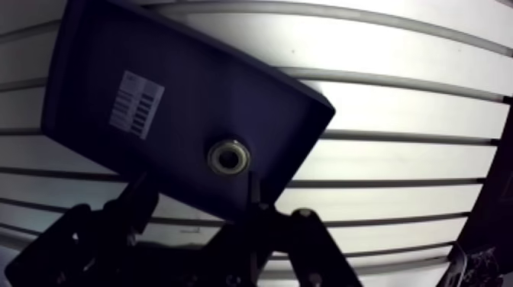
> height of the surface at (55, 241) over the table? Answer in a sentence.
Measured up from the table, the surface at (55, 241) is at 0.15 metres.
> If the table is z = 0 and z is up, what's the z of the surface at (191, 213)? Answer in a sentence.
Measured up from the table, the surface at (191, 213) is at 0.00 metres.
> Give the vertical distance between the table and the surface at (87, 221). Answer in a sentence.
Measured up from the table, the surface at (87, 221) is at 0.13 metres.
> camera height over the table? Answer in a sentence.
The lens's height over the table is 0.22 metres.
